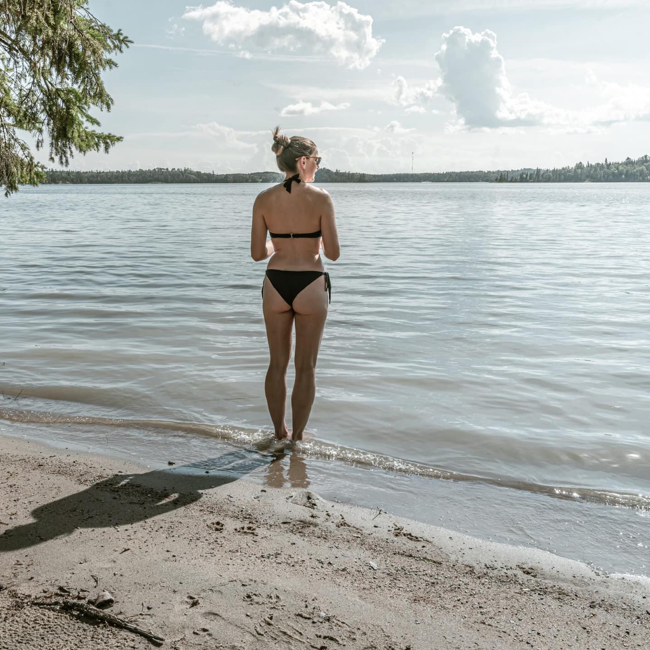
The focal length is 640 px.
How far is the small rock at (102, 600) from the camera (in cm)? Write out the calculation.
Edge pixels: (86, 599), (115, 600)
Physical span ≈ 11.8 cm
Span in the image = √((115 - 86)² + (600 - 599)²) = 29 px
Distance = focal length × physical span / span in the image = 640 × 11.8 / 29 = 260.4 cm
